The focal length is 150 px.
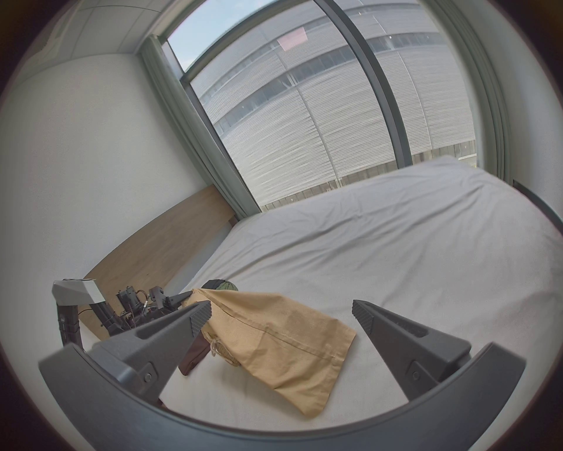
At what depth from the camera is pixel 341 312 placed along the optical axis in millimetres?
354

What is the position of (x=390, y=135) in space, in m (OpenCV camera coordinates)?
(0.823, -0.673, 0.878)

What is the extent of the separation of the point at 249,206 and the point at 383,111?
1403 millimetres

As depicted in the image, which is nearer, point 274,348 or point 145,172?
point 274,348

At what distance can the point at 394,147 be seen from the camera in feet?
2.999

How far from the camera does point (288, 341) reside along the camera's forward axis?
28.4cm

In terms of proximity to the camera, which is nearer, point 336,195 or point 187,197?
point 336,195

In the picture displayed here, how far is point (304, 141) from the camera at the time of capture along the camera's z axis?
112.9 centimetres

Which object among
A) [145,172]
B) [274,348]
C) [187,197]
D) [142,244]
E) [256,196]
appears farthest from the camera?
[256,196]

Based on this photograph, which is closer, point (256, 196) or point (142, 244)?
point (142, 244)

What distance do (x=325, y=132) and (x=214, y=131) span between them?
1038mm

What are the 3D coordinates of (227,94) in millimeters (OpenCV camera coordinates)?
(-482, -1178, 1064)

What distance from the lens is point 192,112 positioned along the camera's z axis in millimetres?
1048

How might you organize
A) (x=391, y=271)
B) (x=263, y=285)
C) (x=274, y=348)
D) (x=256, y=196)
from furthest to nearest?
(x=256, y=196) → (x=263, y=285) → (x=391, y=271) → (x=274, y=348)

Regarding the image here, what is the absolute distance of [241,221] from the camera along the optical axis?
1.541 metres

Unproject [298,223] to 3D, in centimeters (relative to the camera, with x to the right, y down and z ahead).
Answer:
(10.7, -1.1, 91.1)

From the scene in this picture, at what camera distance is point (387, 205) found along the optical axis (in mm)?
631

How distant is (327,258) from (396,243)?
0.836 feet

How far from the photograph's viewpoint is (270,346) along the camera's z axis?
0.922ft

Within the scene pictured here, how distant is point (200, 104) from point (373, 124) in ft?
5.241

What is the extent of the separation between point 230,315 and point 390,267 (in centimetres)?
47.2

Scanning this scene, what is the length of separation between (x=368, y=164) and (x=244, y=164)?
109.2 cm

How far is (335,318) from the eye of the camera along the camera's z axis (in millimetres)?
326
